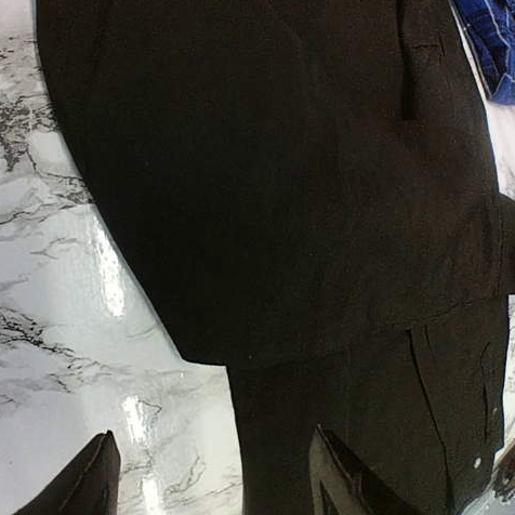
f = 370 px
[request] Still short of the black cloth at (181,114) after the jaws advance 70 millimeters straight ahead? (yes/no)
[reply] Yes
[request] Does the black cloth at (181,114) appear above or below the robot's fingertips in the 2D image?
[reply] Above
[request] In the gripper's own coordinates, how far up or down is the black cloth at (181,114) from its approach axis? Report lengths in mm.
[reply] Up by 84 millimeters
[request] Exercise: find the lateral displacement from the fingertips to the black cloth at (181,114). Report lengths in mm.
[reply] Left by 14 millimeters
